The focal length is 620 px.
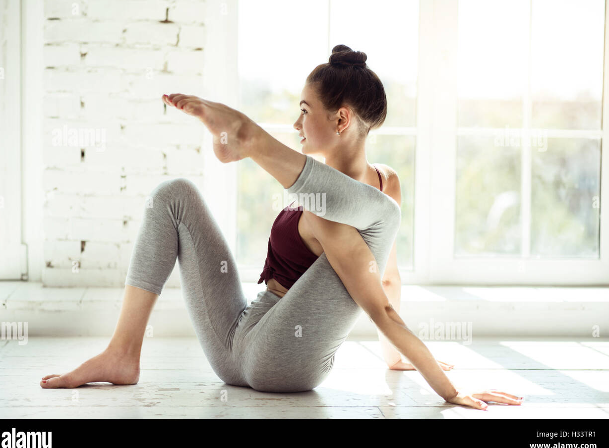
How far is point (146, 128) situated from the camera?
2.79 m

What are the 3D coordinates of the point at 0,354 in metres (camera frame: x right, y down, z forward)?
(-1.09, 0.47, 2.22)

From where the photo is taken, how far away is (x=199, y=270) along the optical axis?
1.75 m

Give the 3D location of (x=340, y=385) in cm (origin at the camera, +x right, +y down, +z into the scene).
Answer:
(12, 51, 196)

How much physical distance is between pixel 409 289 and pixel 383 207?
4.76 ft

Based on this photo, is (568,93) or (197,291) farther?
(568,93)

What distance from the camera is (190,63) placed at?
110 inches

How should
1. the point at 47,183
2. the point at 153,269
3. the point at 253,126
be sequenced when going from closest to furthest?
the point at 253,126 → the point at 153,269 → the point at 47,183

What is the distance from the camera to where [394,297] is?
209cm

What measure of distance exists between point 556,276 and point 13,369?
2.46 metres

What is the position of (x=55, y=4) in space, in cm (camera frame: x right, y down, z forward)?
(-110, -97, 273)

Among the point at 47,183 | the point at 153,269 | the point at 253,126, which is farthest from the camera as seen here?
the point at 47,183

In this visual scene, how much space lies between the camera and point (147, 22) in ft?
9.08

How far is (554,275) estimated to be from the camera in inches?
122

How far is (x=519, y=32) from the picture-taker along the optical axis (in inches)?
120

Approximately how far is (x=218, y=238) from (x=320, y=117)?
453mm

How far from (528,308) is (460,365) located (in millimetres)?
682

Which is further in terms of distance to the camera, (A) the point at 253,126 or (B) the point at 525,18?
(B) the point at 525,18

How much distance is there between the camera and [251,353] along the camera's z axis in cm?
170

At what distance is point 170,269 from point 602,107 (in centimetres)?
240

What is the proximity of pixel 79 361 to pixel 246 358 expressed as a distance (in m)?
0.80

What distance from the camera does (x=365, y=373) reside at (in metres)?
2.11

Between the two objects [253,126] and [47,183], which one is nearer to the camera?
[253,126]
